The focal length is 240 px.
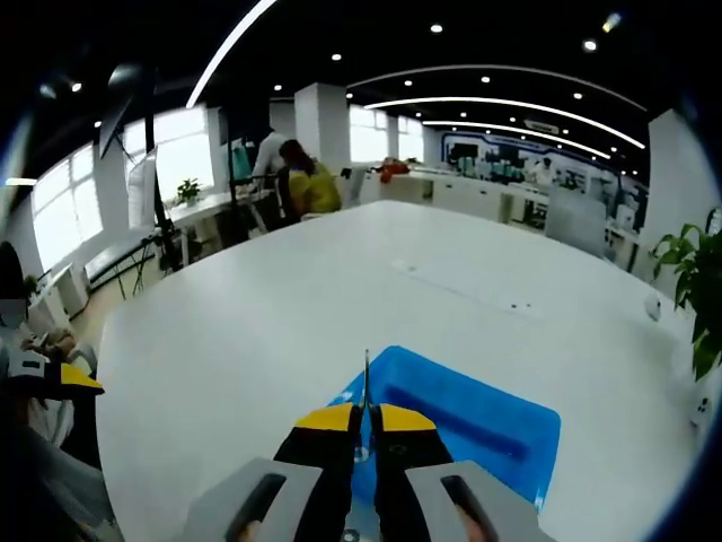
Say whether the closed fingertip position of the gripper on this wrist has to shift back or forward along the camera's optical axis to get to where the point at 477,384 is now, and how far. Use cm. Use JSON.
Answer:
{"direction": "forward", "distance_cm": 3.5}

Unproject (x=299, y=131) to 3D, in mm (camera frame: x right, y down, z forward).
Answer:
(-1121, -2710, 3380)

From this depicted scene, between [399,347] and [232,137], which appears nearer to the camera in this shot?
[399,347]

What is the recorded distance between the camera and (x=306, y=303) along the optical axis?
357 mm

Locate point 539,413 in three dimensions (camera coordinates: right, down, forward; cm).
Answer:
(13.7, 9.8, 12.8)

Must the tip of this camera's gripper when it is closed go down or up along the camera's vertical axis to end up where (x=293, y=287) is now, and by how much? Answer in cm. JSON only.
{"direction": "up", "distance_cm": 6.3}

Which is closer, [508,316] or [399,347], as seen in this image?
[399,347]

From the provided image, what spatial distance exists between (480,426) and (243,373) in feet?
0.83

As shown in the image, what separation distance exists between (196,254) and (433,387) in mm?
2161

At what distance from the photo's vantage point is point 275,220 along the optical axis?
87.12 inches

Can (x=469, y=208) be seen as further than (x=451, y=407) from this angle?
Yes

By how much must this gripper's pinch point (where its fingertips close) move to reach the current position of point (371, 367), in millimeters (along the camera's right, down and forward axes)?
(2, 3, 62)

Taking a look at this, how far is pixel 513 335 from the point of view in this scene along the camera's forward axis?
0.28m

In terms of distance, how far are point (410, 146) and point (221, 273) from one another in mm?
6229

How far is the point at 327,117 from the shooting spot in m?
3.20

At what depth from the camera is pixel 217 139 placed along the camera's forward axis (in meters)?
3.06

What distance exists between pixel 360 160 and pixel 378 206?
473.8 cm

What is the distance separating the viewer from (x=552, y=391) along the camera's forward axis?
0.620 feet

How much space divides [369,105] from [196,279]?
18.949 feet

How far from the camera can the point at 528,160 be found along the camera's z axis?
406.0cm

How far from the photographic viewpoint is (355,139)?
465.4 cm

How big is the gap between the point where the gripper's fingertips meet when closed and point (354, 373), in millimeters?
122

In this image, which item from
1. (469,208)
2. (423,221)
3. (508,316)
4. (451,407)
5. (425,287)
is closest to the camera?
(451,407)

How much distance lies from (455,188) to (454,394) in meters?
2.57

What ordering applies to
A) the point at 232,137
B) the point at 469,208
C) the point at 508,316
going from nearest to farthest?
the point at 508,316
the point at 232,137
the point at 469,208

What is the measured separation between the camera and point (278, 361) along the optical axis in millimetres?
254

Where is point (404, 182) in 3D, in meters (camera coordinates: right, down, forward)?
(0.544, -1.427, 2.971)
